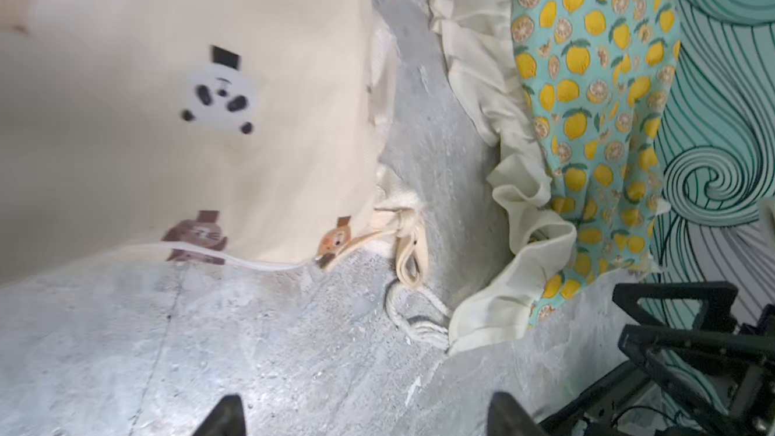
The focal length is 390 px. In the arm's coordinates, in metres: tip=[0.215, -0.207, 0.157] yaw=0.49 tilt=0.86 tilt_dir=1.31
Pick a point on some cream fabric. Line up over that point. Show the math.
Cream fabric: at (9, 125)
Going straight down, the gripper lands at: (192, 307)
Gap right in the picture: about -0.076 m
Gap up in the picture: about 0.072 m
Picture right, in the arm's axes = (cos(yaw), sin(yaw)) = (cos(0.49), sin(0.49)) = (0.882, 0.471)
Picture up, in the arm's axes = (-sin(yaw), cos(yaw)) = (-0.471, 0.882)
Move = gap right * picture right + gap up * picture up = -0.076 * (0.882, 0.471) + 0.072 * (-0.471, 0.882) = (-0.101, 0.028) m
Goal = tip + move = (0.215, -0.207) + (-0.101, 0.028) = (0.114, -0.179) m
Length of the move = sqrt((-0.101)^2 + 0.028^2) = 0.105 m
Lined up before the move (within 0.02 m)? 0.105 >= 0.02, so no
